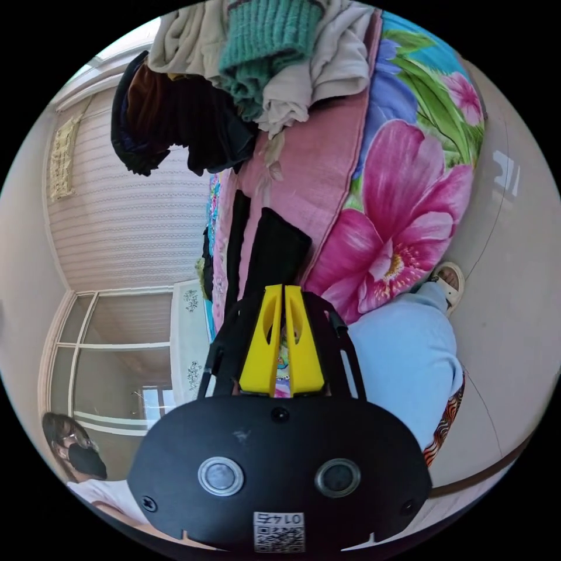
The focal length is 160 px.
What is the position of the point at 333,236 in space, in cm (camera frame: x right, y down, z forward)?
(6.4, -6.3, 19.5)

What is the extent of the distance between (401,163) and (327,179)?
0.301ft

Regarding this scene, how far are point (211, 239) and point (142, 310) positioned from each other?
2.261 meters

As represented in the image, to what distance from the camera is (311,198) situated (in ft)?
0.661

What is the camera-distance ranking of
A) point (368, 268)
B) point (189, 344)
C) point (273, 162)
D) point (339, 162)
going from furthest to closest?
point (189, 344) → point (273, 162) → point (368, 268) → point (339, 162)

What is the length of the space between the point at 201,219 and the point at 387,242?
266.0cm

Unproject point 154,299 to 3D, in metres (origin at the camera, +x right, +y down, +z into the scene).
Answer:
(-2.424, 0.242, 2.558)

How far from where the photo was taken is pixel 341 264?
20.2cm

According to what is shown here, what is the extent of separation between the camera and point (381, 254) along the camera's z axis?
0.186 meters

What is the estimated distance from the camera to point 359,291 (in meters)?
0.226

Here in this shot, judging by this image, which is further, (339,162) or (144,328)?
(144,328)

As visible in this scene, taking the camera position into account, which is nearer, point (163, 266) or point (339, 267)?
point (339, 267)

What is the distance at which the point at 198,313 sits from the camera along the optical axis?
234.4cm

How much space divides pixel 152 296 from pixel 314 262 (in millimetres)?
3424

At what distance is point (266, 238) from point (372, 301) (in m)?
0.204

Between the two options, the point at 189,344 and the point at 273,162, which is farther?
the point at 189,344

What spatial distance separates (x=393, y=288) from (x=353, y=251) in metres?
0.073

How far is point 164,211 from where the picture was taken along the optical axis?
189.2cm

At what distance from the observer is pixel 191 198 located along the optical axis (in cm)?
195.8

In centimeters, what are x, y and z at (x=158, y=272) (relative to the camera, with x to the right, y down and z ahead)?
(-220.6, -25.1, 243.8)

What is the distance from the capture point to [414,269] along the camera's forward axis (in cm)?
16.5

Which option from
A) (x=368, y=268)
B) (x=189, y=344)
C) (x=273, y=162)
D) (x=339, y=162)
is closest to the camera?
(x=339, y=162)

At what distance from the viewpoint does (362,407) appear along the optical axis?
45mm
